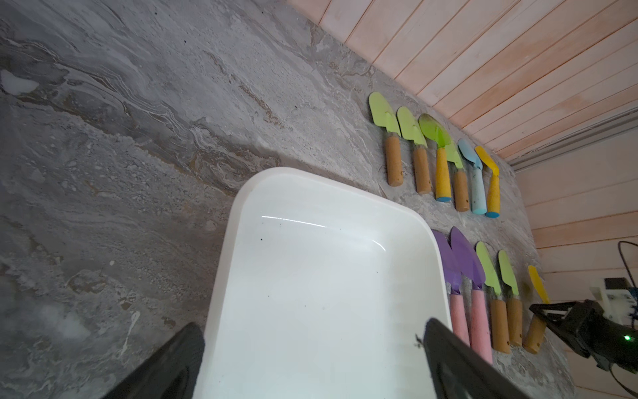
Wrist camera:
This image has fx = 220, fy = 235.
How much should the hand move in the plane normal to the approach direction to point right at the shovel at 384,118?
12.2 cm right, 3.7 cm up.
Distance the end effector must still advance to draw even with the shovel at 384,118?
About 34.3 cm.
